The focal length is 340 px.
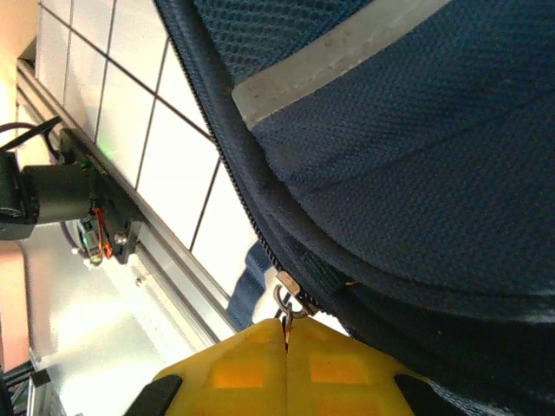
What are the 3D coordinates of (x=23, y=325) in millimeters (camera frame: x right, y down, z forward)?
(-543, 244, 726)

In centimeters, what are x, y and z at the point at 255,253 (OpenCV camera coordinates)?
(-1.5, 2.9, 23.8)

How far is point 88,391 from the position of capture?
1.741ft

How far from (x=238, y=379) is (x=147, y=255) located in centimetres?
30.6

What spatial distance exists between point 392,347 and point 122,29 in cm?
35.9

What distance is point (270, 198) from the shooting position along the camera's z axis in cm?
8.7

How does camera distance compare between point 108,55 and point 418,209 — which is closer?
point 418,209

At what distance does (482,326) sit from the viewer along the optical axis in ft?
0.23

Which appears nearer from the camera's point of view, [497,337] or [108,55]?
[497,337]

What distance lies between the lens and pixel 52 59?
0.44 m

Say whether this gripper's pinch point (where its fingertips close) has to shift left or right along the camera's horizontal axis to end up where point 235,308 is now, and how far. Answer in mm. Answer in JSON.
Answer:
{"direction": "left", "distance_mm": 34}

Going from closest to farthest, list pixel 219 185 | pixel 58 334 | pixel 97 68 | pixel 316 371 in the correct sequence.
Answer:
1. pixel 316 371
2. pixel 219 185
3. pixel 97 68
4. pixel 58 334

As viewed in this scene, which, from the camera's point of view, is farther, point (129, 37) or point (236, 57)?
point (129, 37)

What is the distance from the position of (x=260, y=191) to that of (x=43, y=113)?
1.755 ft

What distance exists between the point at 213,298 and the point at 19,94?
525 mm

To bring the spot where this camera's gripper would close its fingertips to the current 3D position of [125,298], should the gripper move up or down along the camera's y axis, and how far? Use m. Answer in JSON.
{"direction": "down", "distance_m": 0.066}

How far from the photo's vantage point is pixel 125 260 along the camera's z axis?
362 millimetres

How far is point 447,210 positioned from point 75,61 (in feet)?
1.51

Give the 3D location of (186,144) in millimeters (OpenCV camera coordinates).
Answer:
(-74, -55, 279)

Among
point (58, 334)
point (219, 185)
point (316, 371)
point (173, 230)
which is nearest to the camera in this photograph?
point (316, 371)

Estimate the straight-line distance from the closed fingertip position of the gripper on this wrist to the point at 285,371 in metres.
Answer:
0.03

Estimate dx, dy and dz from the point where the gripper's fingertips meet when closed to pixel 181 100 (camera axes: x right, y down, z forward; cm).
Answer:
(-7.9, -12.4, 18.2)

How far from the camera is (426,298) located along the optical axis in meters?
0.07

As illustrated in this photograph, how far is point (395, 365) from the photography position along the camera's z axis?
65 millimetres

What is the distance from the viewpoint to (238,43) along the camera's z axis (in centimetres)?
8.4

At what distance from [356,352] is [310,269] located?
0.076 feet

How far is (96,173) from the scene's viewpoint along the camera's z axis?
0.37 m
